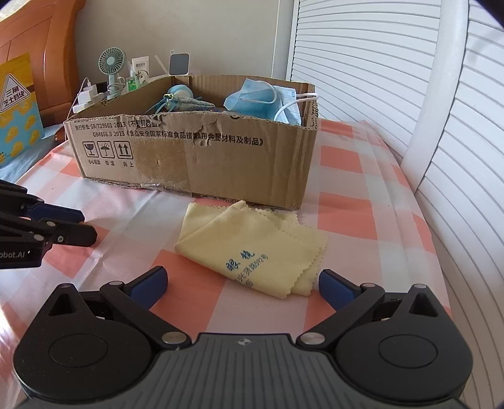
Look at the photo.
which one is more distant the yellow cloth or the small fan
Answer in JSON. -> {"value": "small fan"}
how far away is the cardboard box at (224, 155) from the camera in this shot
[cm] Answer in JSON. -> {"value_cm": 17.5}
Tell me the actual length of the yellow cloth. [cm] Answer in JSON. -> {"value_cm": 11.3}
